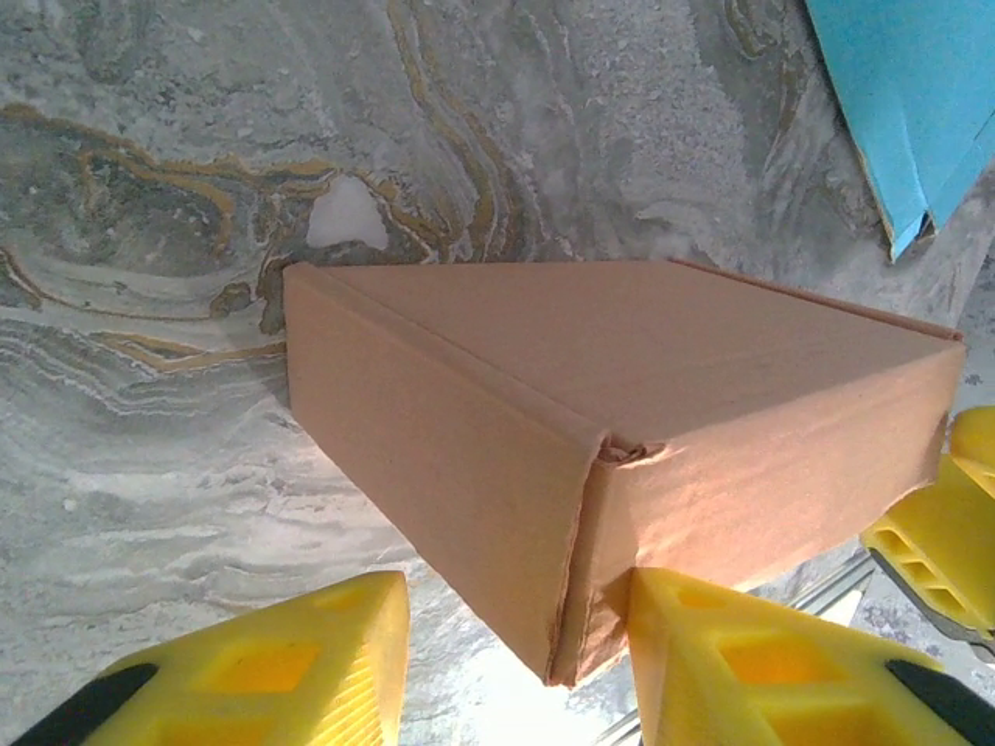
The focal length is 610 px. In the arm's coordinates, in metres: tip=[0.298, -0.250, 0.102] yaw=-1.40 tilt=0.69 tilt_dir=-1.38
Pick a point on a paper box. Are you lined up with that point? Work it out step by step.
Paper box: pixel (562, 426)
Spot straight below the gripper: (513, 603)
Gap right in the image ≈ 0.005 m
Gap up in the image ≈ 0.031 m
Image right, in the arm's axes = (cos(yaw), sin(yaw)) = (cos(-1.40), sin(-1.40)) = (0.170, -0.985)
Image up, in the arm's axes = (-sin(yaw), cos(yaw)) = (0.985, 0.170)
Move = gap right × image right + gap up × image up = 0.005 × (0.170, -0.985) + 0.031 × (0.985, 0.170) = (0.031, 0.000) m
Goal = tip + move = (0.298, -0.250) + (0.031, 0.000) = (0.329, -0.250) m
Distance to move = √(0.031² + 0.000²) = 0.031 m
Lined up (within 0.02 m)? 0.031 ≥ 0.02, so no
